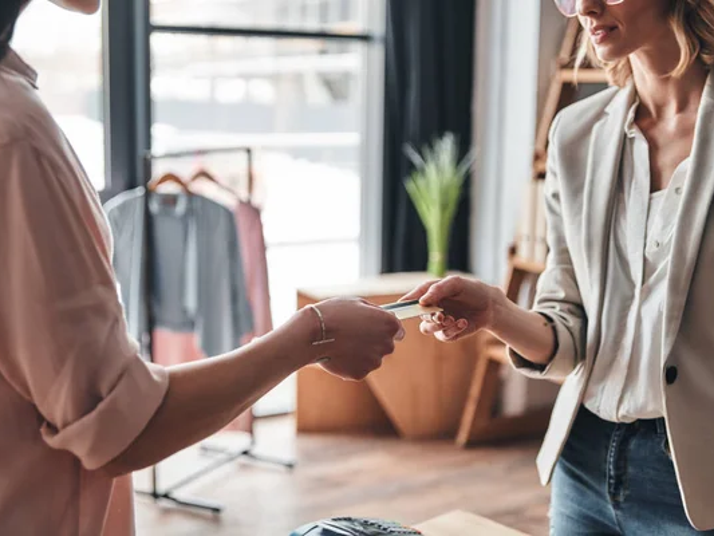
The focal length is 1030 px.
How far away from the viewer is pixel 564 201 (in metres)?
1.72

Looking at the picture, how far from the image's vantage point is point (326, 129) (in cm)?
465

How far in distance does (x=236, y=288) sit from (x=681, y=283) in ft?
7.26

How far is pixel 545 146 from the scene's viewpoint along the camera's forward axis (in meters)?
3.94

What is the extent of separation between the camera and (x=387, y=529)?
5.17 feet

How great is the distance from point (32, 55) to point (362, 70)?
146 centimetres

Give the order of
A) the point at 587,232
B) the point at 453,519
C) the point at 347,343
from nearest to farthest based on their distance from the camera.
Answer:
the point at 347,343
the point at 587,232
the point at 453,519

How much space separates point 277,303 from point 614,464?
10.3 ft

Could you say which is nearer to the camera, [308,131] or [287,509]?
[287,509]

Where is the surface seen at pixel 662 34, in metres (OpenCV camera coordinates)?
(0.47, -0.36, 1.60)

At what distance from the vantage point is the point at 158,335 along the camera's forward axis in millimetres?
3484

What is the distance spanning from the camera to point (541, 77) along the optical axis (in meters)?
4.23

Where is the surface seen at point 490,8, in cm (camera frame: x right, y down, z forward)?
(59, -114, 453)

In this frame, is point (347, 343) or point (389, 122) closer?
point (347, 343)

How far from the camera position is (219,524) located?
3340mm

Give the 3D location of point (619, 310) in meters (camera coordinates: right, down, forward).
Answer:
(0.41, 0.07, 1.62)

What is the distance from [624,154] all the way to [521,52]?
2.78 m

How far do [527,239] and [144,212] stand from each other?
150cm

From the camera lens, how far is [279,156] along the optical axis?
14.8ft

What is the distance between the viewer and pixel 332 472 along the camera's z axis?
3841 millimetres

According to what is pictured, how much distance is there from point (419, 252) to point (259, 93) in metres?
1.02

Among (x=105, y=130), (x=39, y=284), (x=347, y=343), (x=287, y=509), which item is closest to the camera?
(x=39, y=284)

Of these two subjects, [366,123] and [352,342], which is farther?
[366,123]
